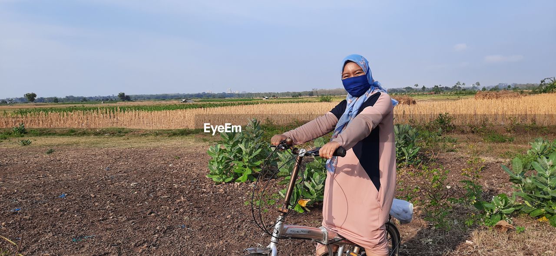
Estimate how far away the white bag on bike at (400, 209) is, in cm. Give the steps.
Edges: (401, 199), (401, 223)
Real size ~ 16.9 cm
Size in the image = 223 - 199 = 24 px
Focal length ~ 360 px
Depth = focal length * real size / size in the image = 360 * 16.9 / 24 = 253.5 cm
